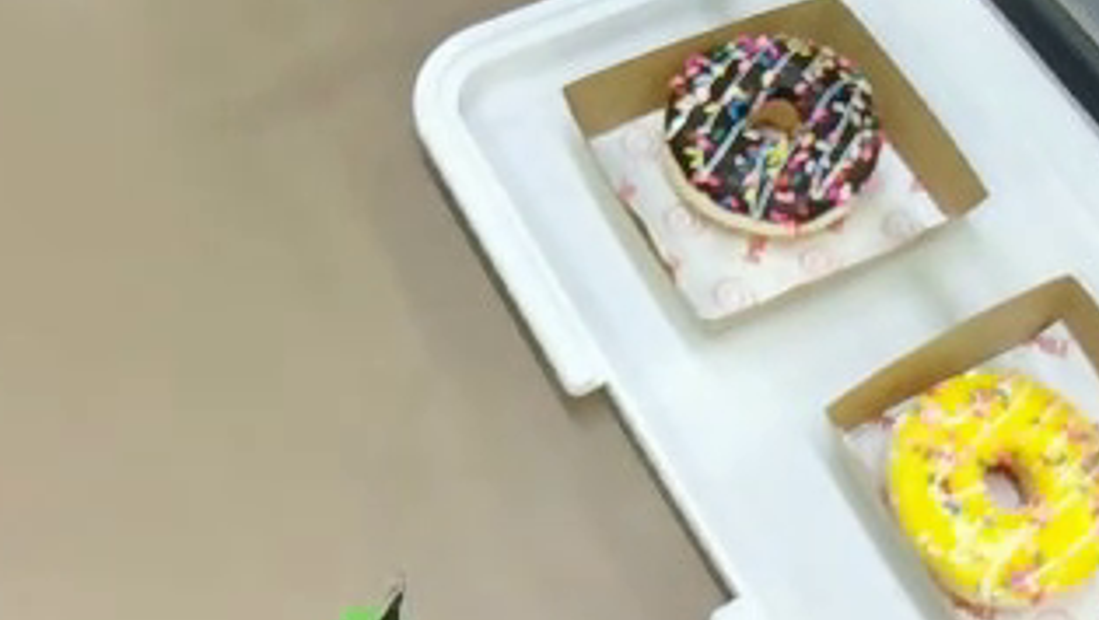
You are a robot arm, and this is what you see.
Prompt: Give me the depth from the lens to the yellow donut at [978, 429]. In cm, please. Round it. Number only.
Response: 47

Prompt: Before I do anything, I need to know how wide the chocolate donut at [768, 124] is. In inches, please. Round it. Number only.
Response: 4

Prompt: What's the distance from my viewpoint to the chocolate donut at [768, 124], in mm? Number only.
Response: 529

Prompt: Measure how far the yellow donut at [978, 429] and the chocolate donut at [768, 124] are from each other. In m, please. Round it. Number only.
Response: 0.16

